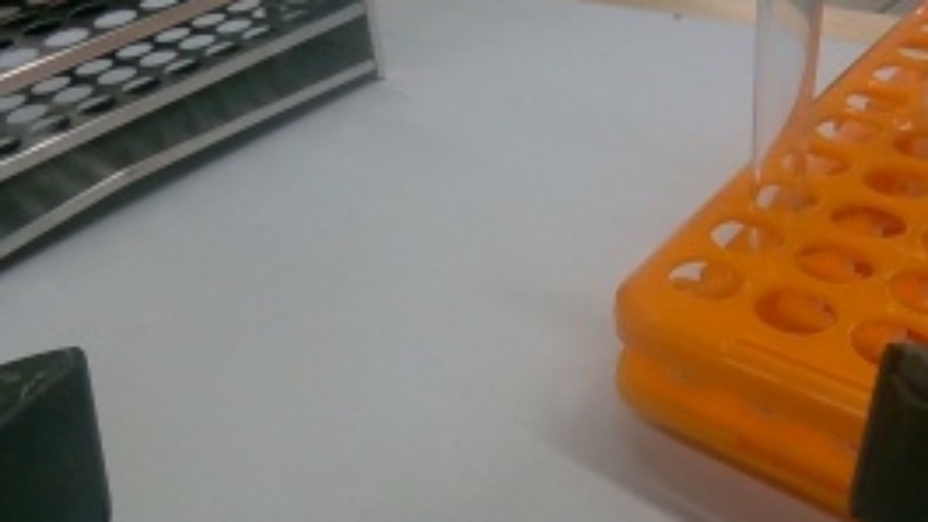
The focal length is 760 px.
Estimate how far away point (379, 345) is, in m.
0.26
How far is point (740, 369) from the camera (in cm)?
17.1
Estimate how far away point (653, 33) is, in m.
0.43
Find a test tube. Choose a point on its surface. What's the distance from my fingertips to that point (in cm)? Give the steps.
Where the fingertips would meet: at (482, 422), depth ≈ 11.2 cm
Test tube: at (782, 85), depth ≈ 18.8 cm
Forward = object depth − fingertip depth = 18.8 − 11.2 = 7.6 cm
Right of the fingertips ≈ 8.1 cm
Down from the fingertips ≈ -7.9 cm
Total distance = √(forward² + right² + down²) = √(7.6² + 8.1² + (-7.9)²) = 13.6 cm
